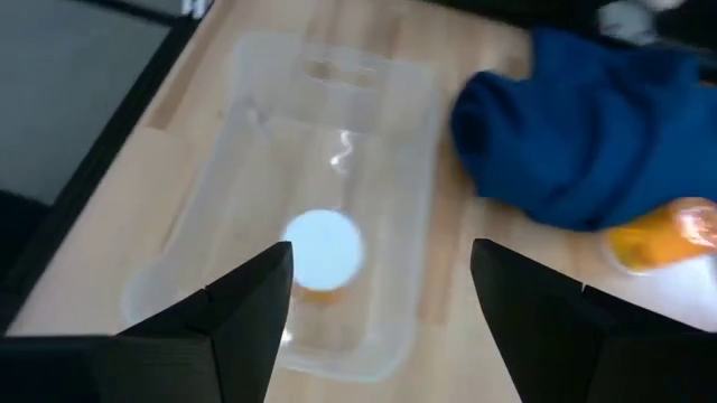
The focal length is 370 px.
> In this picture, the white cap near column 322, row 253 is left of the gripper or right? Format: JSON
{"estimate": "left"}
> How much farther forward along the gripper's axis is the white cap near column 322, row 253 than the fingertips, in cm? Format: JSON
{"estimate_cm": 8.6}
